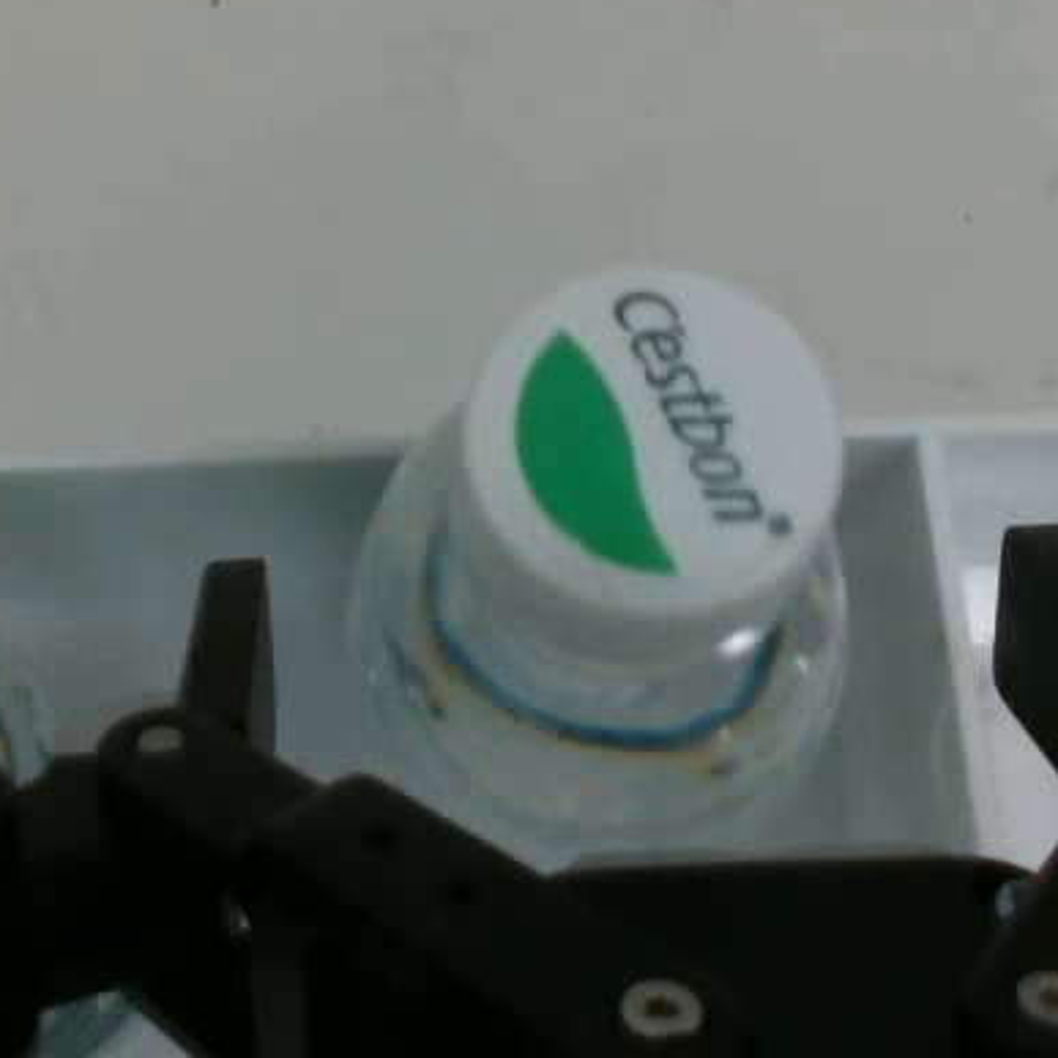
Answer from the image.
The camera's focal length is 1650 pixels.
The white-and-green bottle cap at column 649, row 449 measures 0.03 meters across.
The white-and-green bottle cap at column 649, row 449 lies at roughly 0.14 meters from the camera.
